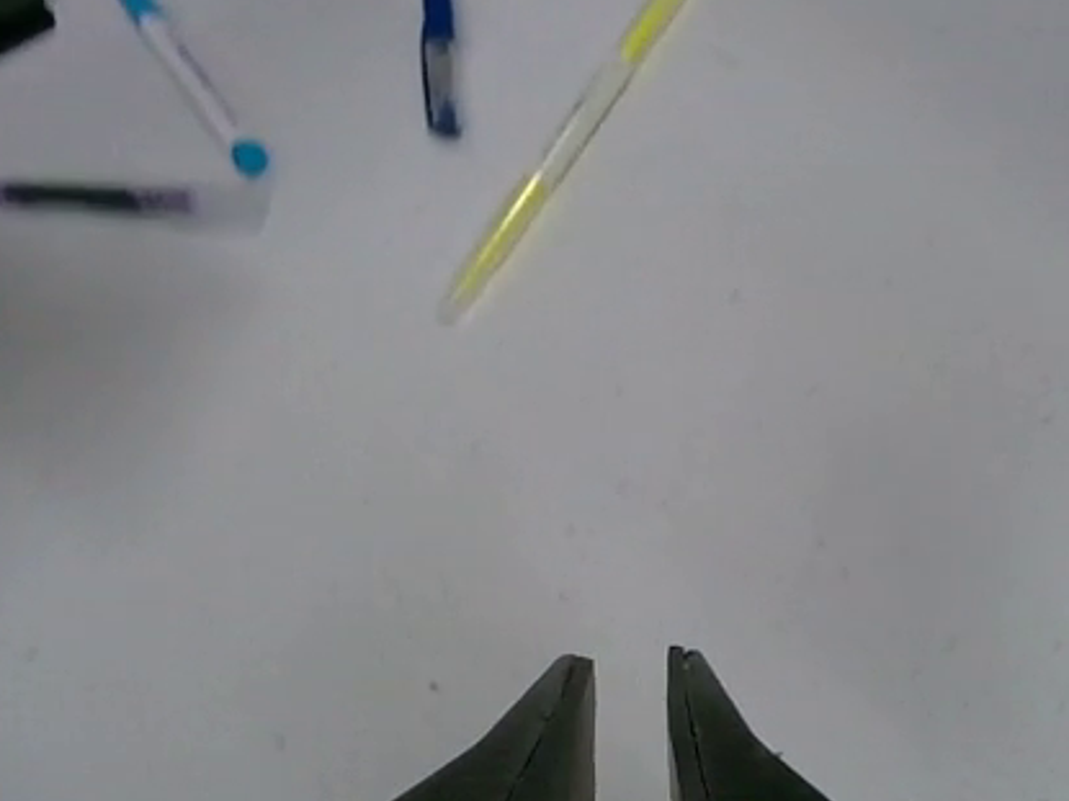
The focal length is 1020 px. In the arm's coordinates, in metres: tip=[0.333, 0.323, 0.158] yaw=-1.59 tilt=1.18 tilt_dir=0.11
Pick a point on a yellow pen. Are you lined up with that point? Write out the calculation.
Yellow pen: pixel (521, 207)
Going straight down, the gripper lands at: (800, 749)
Gap right in the image: about -0.081 m
Gap up in the image: about 0.174 m
Image right, in the arm's axes = (cos(yaw), sin(yaw)) = (cos(-1.59), sin(-1.59)) = (-0.019, -1.000)
Image up, in the arm's axes = (-sin(yaw), cos(yaw)) = (1.000, -0.019)
Move = gap right * image right + gap up * image up = -0.081 * (-0.019, -1.000) + 0.174 * (1.000, -0.019) = (0.176, 0.078) m
Goal = tip + move = (0.333, 0.323) + (0.176, 0.078) = (0.509, 0.401) m
Distance to move = sqrt(0.176^2 + 0.078^2) = 0.193 m
Lined up (within 0.02 m)? 0.193 >= 0.02, so no
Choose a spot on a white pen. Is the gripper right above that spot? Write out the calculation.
White pen: pixel (137, 1)
Going straight down, the gripper lands at: (800, 749)
Gap right in the image: about -0.254 m
Gap up in the image: about 0.305 m
Image right, in the arm's axes = (cos(yaw), sin(yaw)) = (cos(-1.59), sin(-1.59)) = (-0.019, -1.000)
Image up, in the arm's axes = (-sin(yaw), cos(yaw)) = (1.000, -0.019)
Move = gap right * image right + gap up * image up = -0.254 * (-0.019, -1.000) + 0.305 * (1.000, -0.019) = (0.310, 0.248) m
Goal = tip + move = (0.333, 0.323) + (0.310, 0.248) = (0.643, 0.571) m
Distance to move = sqrt(0.310^2 + 0.248^2) = 0.397 m
Lined up (within 0.02 m)? 0.397 >= 0.02, so no
